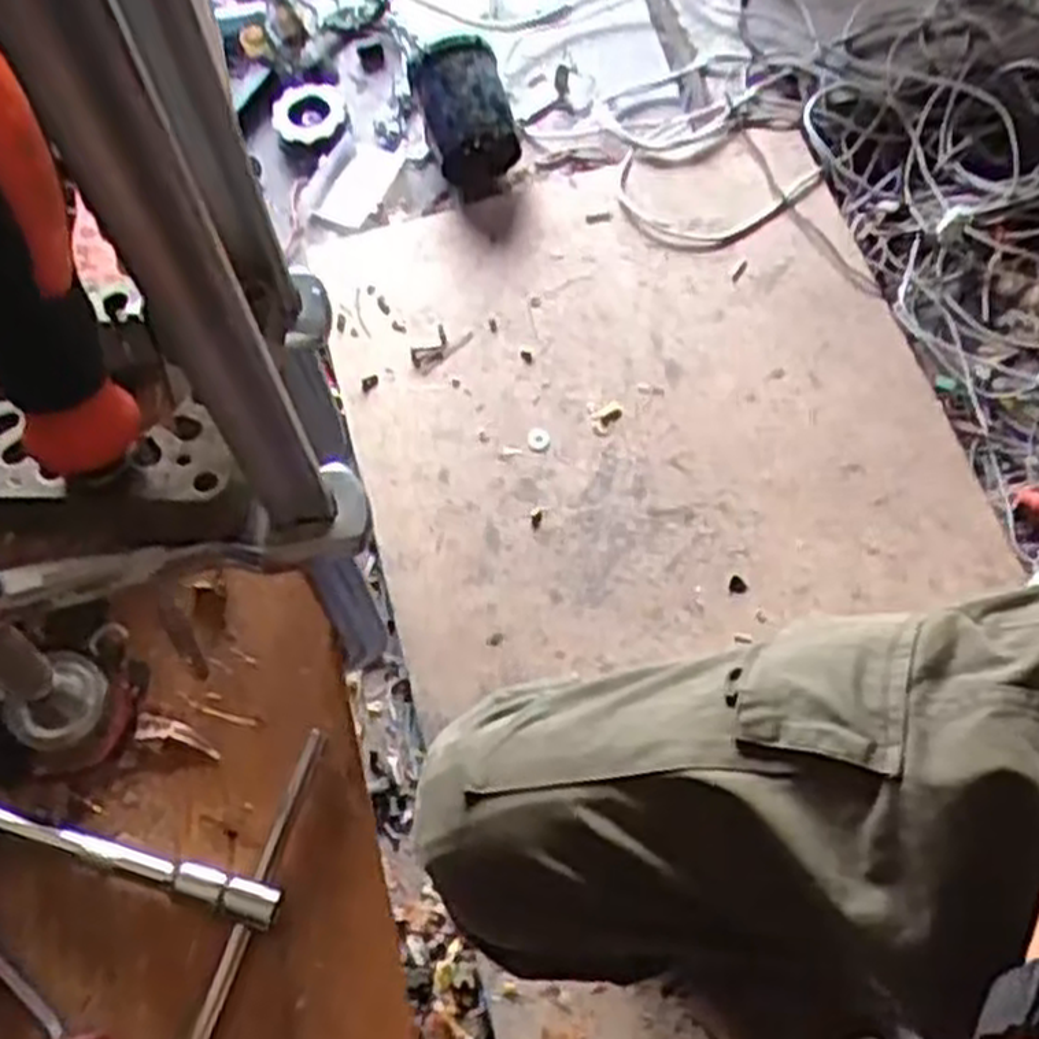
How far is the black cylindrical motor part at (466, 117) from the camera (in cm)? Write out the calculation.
Endpoints: (444, 40), (493, 193)
Actual span ≈ 19.6 cm
Apparent span = √((493 − 444)² + (193 − 40)²) = 161 px
Focal length ≈ 1070 px
Depth = focal length × actual span / apparent span = 1070 × 19.6 / 161 = 130.3 cm
